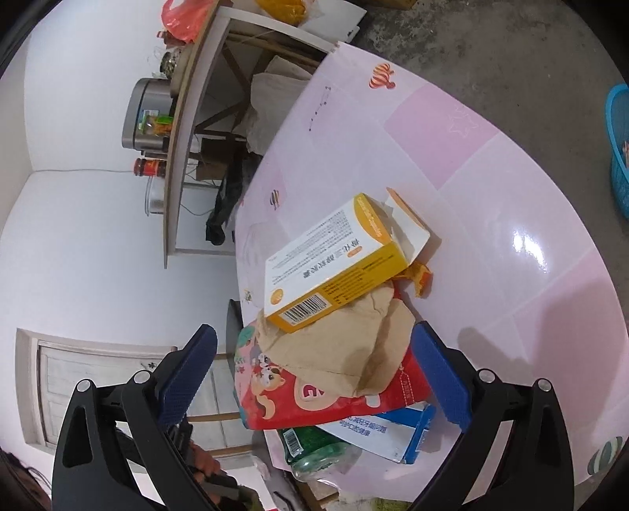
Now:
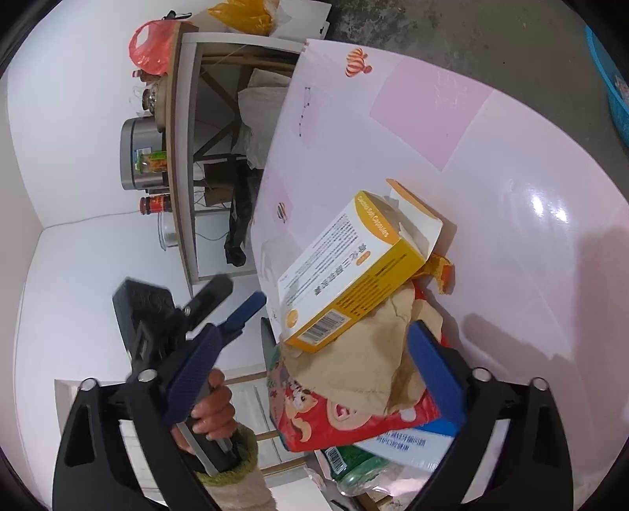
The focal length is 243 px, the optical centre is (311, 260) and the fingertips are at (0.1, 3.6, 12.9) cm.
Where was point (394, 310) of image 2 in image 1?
[372, 304]
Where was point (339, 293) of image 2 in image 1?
[327, 279]
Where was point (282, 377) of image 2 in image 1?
[252, 355]
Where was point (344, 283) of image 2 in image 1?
[334, 271]
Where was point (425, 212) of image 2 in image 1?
[416, 222]
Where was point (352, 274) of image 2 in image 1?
[342, 264]
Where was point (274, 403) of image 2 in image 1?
[240, 379]
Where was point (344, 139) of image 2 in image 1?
[354, 143]
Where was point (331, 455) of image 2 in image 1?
[288, 438]
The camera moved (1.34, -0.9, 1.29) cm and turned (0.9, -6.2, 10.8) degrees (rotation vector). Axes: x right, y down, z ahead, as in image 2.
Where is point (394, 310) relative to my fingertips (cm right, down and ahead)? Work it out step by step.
Same point in image 1: (372, 304)
Lens distortion: too large to triangulate
Depth ≈ 15.1 cm
Right of the camera ≈ 5.4 cm
Down from the camera ≈ 3.3 cm
From the fingertips = (right, down, depth) − fingertips = (5.4, 3.3, 15.1) − (0.1, 3.6, 12.9) = (5.3, -0.3, 2.2) cm
Between the fingers? no
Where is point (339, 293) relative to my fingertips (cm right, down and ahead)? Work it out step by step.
Same point in image 1: (327, 279)
Lens distortion: small
Corrected for the turn = (327, 279) rotated by (-0.9, 6.2, -10.8) degrees = (357, 277)
Parallax in x = 357 − 339 = 18 px
Pixels from centre = 357 − 311 = 46 px
Depth = (focal length × move right − pixels from centre × move ahead) ÷ parallax = (243 × 1.34 − 46 × 1.29) ÷ 18 = (325.62 − 59.34) ÷ 18 = 266.28 ÷ 18 = 14.8 cm
Right of the camera = (x − centre x) × depth ÷ focal length = (339 − 311) × 14.8 ÷ 243 = 1.7 cm
Down from the camera = (y − centre y) × depth ÷ focal length = (293 − 260) × 14.8 ÷ 243 = 2.0 cm
From the fingertips = (right, down, depth) − fingertips = (1.7, 2.0, 14.8) − (0.1, 3.6, 12.9) = (1.6, -1.6, 1.9) cm
Between the fingers? no
